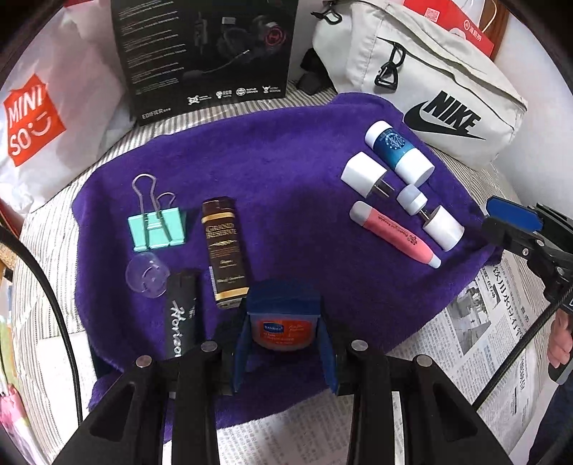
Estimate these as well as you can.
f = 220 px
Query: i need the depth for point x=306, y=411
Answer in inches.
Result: 4.3 inches
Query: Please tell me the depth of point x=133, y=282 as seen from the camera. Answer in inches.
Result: 5.1 inches
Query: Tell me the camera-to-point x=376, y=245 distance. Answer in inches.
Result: 6.3 inches
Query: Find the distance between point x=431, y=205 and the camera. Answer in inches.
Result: 7.3 inches
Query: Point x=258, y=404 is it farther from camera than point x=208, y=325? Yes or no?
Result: No
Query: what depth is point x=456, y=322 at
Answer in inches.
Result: 5.5 inches
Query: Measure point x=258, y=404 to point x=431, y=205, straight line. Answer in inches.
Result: 9.0 inches
